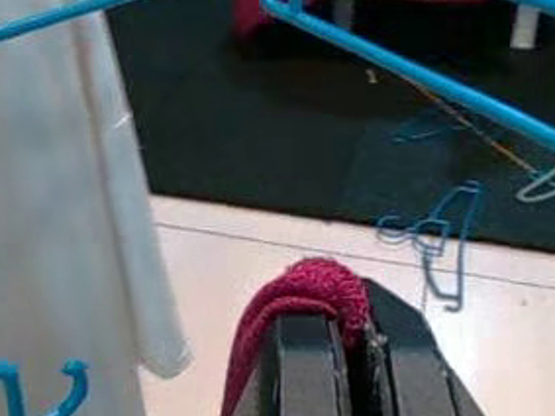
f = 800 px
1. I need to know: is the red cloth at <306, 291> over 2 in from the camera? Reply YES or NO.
YES
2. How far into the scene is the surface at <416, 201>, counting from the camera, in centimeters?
about 137.1 cm
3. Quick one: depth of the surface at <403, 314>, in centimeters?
about 9.8 cm
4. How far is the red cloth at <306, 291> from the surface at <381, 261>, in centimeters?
about 118.0 cm
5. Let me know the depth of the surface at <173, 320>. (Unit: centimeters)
about 58.3 cm
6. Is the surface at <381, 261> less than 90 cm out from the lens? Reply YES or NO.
NO
